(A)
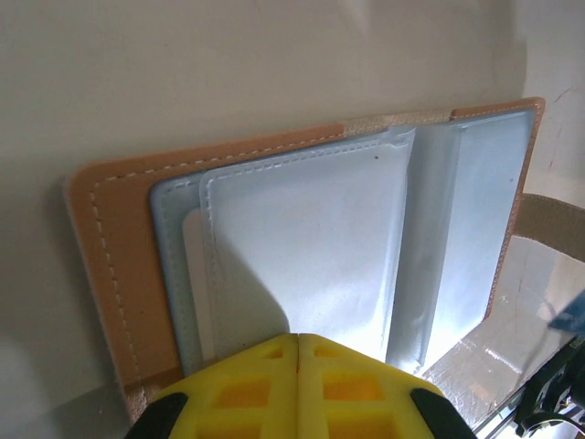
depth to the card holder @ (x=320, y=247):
3 inches
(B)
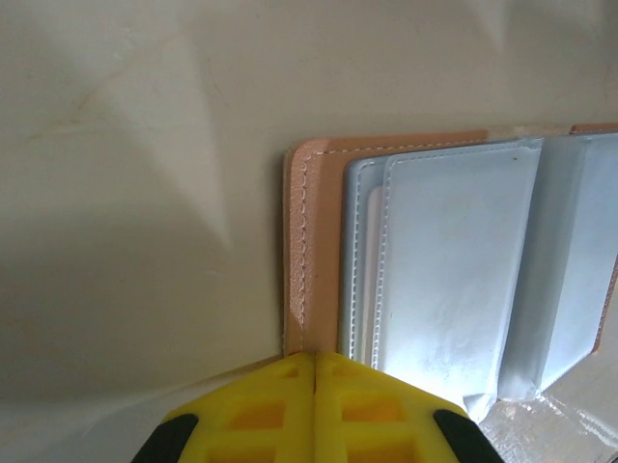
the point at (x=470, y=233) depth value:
4 inches
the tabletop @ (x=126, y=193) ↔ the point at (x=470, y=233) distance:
3 inches
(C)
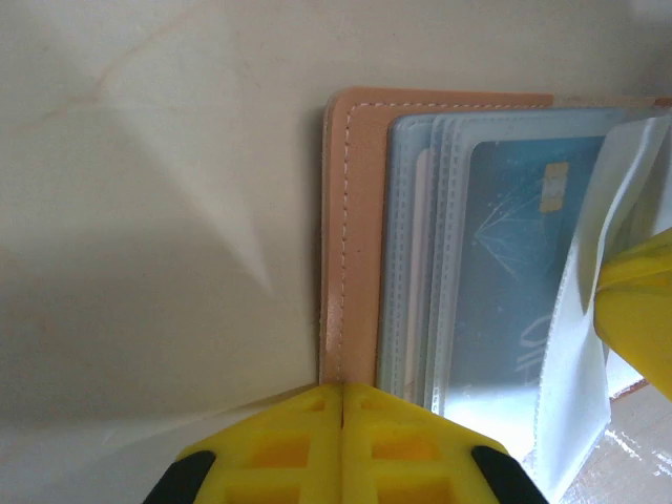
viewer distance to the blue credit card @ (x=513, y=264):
4 inches
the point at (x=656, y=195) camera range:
5 inches
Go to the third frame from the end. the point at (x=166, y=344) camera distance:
3 inches
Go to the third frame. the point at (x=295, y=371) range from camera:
3 inches
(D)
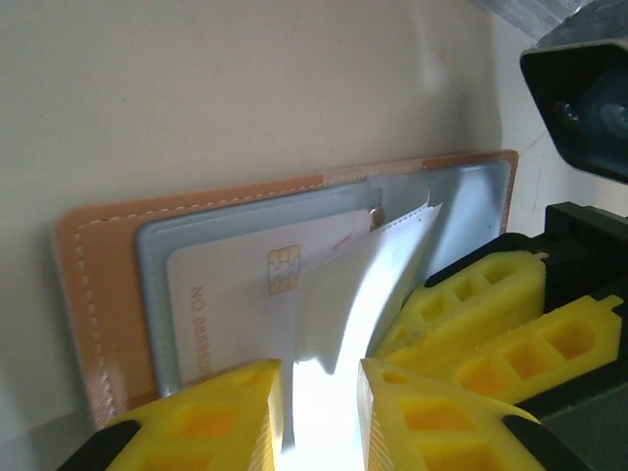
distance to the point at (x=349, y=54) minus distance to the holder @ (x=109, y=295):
1 inch
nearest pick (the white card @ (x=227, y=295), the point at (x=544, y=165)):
the white card @ (x=227, y=295)
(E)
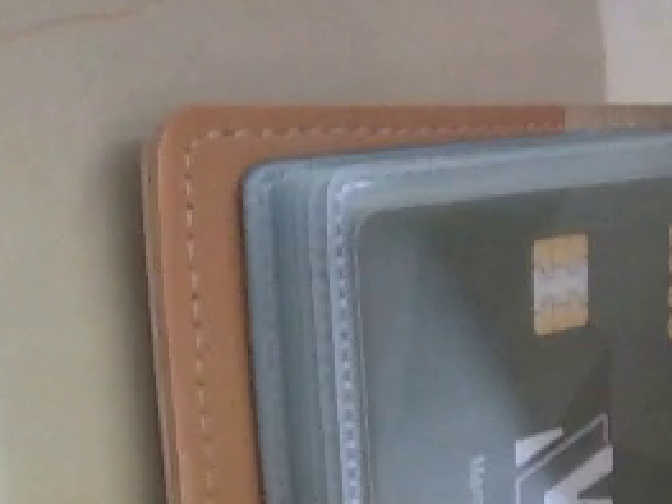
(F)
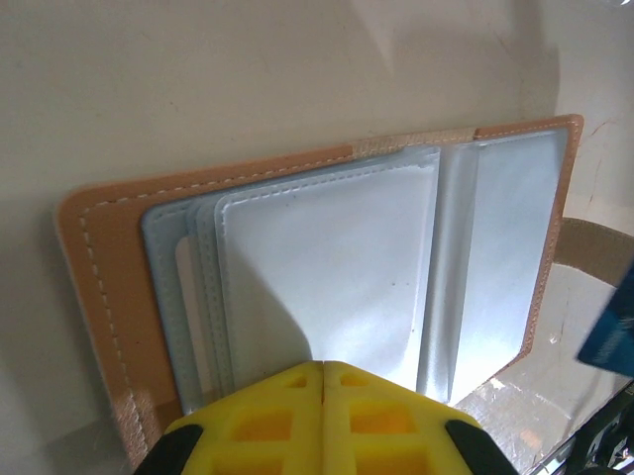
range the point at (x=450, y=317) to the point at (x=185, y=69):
4 inches
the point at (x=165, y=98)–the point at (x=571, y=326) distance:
9 inches
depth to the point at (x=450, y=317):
5 inches
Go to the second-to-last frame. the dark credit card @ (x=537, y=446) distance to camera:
4 inches
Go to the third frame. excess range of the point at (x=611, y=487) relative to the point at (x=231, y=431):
5 inches
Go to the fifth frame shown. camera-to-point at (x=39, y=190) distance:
4 inches
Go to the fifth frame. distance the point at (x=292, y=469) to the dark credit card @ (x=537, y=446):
1 inch
